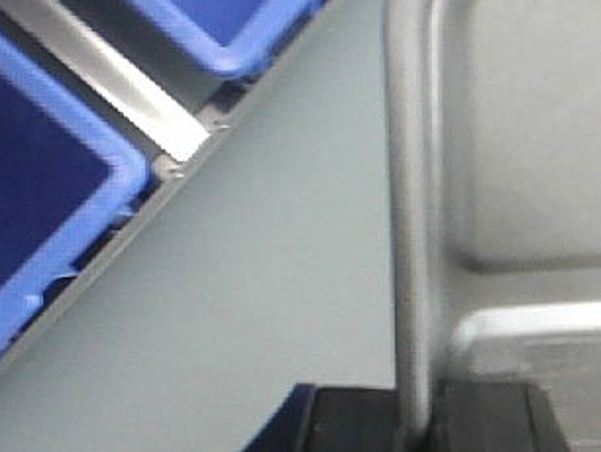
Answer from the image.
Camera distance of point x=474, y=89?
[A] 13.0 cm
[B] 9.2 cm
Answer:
A
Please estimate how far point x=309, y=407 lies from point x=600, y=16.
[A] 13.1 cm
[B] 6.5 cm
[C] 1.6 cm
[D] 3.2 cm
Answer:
B
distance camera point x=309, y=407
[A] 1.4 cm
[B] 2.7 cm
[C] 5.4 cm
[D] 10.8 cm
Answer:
D
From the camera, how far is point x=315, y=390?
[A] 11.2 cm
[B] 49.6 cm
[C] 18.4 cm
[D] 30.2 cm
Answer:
A
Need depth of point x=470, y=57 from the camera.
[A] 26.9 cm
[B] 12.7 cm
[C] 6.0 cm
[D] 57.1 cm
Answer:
B
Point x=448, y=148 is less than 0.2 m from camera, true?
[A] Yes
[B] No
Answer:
A
